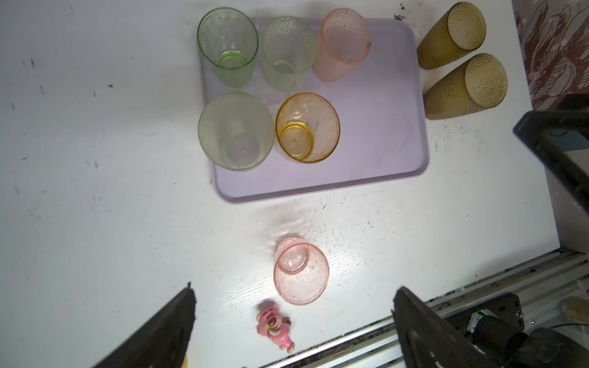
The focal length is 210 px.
**Question:** Would pushing the amber tumbler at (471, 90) toward the gripper mean moving it leftward in the camera's view?
Options: yes | no
**Answer:** yes

**Question:** Want the amber tumbler farther from the image centre? Push it from which side, left or right?
Options: right | left
**Answer:** left

